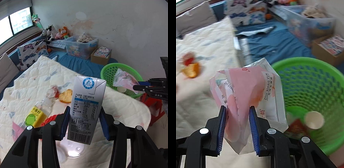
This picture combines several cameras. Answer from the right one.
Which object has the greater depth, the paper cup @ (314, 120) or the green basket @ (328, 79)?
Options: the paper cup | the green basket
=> the paper cup
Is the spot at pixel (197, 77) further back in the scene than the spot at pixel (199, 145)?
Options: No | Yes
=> Yes
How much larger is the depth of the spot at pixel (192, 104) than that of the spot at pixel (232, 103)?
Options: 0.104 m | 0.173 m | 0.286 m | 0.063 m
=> 0.104 m
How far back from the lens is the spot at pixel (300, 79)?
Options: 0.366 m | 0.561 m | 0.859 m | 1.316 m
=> 0.366 m
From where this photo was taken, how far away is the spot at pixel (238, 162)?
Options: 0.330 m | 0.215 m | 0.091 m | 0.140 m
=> 0.140 m
